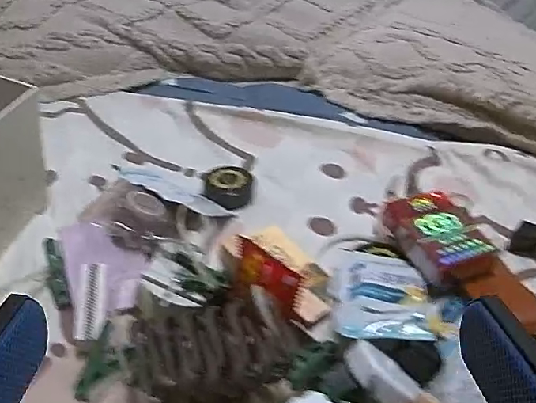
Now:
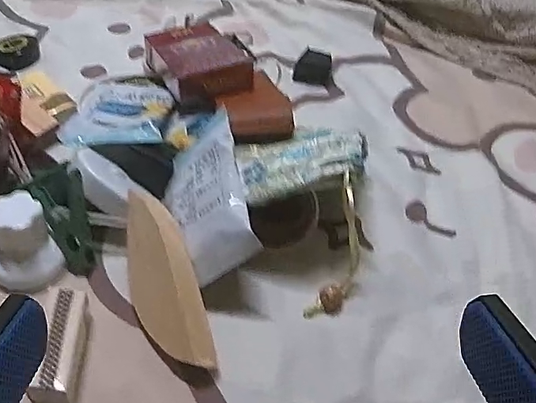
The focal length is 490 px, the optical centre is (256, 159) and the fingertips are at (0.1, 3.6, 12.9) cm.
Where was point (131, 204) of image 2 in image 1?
out of view
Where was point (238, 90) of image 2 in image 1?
[481, 275]
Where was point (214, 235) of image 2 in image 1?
out of view
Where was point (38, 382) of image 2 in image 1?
out of view
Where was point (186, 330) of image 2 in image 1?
out of view
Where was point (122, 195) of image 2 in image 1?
[409, 396]
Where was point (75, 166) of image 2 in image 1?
[341, 352]
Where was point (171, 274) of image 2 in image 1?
out of view
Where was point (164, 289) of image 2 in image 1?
out of view
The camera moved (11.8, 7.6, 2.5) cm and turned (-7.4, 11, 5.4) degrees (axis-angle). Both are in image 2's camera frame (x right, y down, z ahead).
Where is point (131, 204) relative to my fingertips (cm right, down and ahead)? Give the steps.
Match in image 1: out of view, so can't triangulate
Depth ~ 24.2 cm
Right of the camera = (x - centre x) * depth / focal length = (131 - 256) * 24.2 / 490 = -6.2 cm
Down from the camera = (y - centre y) * depth / focal length = (204 - 159) * 24.2 / 490 = 2.2 cm
Offset = (right, down, depth) - fingertips = (-6.2, 2.2, 24.2) - (0.1, 3.6, 12.9) = (-6.3, -1.4, 11.3) cm
Between the fingers? no
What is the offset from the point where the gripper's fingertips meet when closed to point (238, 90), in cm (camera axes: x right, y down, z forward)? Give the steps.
Match in image 1: (481, 275)
Lens distortion: too large to triangulate
Depth ~ 33.5 cm
Right of the camera = (x - centre x) * depth / focal length = (238 - 256) * 33.5 / 490 = -1.2 cm
Down from the camera = (y - centre y) * depth / focal length = (90 - 159) * 33.5 / 490 = -4.7 cm
Offset = (right, down, depth) - fingertips = (-1.2, -4.7, 33.5) - (0.1, 3.6, 12.9) = (-1.3, -8.3, 20.6) cm
Between the fingers? no
